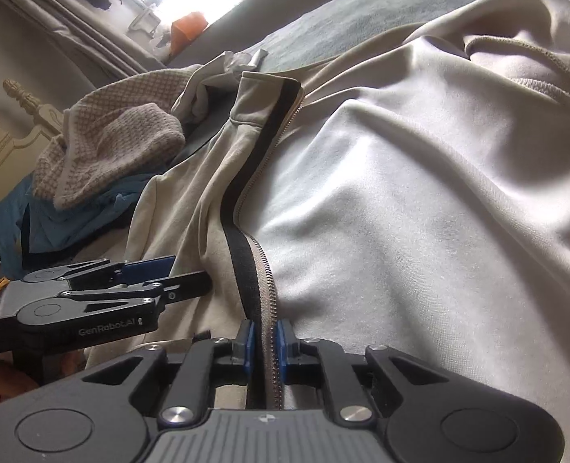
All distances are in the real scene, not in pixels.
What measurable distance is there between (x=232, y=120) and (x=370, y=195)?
8.26 inches

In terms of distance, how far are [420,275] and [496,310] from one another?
0.116 feet

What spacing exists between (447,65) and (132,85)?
606 mm

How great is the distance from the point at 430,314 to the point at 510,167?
8.1cm

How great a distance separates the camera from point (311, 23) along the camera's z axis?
21.34 inches

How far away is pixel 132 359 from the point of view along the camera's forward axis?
2.74 inches

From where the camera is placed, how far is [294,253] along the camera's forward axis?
0.572ft

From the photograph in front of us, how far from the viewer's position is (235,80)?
0.432 m

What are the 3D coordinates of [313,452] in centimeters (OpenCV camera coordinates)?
(0.6, 4.0, 4.4)

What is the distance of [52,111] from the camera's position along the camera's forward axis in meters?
1.121

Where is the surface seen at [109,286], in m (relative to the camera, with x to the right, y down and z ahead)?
(-0.147, 0.044, 0.223)

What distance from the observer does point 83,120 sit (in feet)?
1.572

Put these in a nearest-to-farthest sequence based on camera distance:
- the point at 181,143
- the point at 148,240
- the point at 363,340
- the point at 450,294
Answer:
the point at 450,294 < the point at 363,340 < the point at 148,240 < the point at 181,143

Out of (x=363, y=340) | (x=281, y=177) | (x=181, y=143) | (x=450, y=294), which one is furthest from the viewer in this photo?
(x=181, y=143)

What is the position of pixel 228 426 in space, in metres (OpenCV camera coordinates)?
(-0.011, 0.039, 0.051)

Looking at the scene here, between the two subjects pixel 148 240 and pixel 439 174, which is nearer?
pixel 439 174

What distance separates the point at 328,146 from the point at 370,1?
447 mm

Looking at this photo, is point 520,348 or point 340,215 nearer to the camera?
point 520,348

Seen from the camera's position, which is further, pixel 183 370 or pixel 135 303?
pixel 135 303

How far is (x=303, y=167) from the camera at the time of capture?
229 millimetres

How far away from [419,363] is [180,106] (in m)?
0.534

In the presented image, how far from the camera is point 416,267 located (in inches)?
4.65

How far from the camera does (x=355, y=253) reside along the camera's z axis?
0.500 feet
